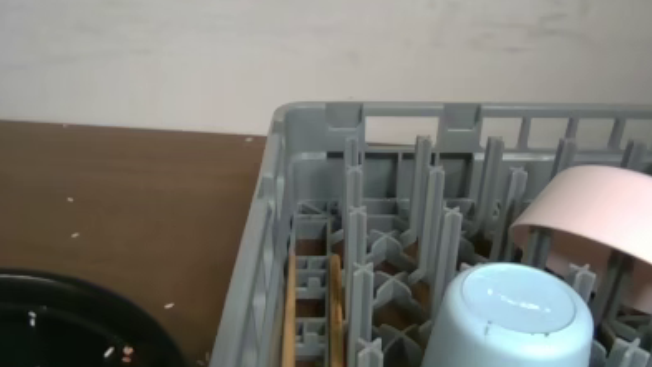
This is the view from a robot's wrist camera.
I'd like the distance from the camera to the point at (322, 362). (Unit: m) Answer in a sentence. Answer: The estimated depth of the point at (322, 362) from the camera is 0.315 meters.
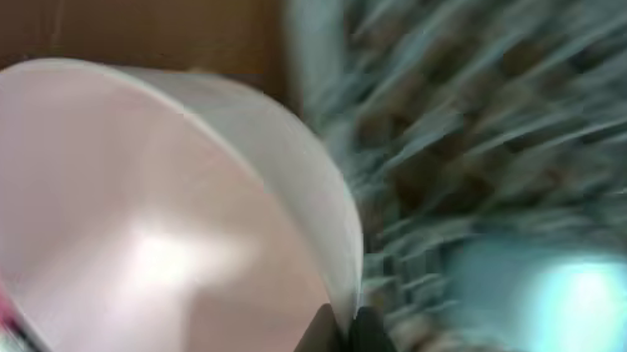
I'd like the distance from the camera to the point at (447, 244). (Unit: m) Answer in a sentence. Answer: The estimated depth of the point at (447, 244) from the camera is 0.282 meters.
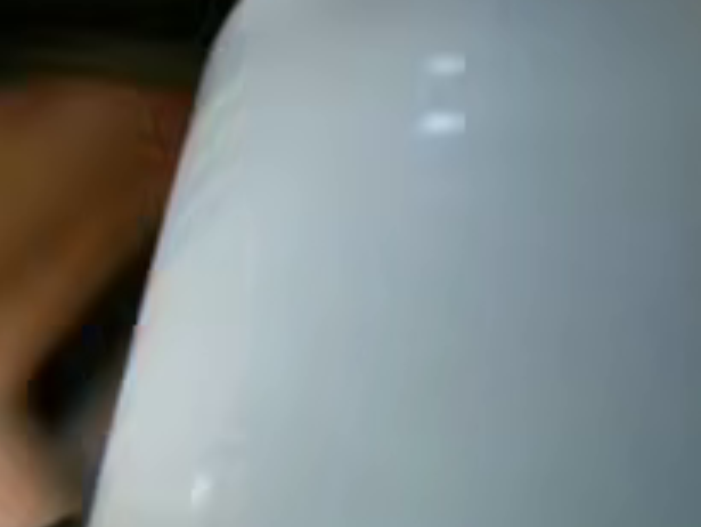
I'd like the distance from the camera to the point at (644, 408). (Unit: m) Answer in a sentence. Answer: The estimated depth of the point at (644, 408) from the camera is 0.070 meters.
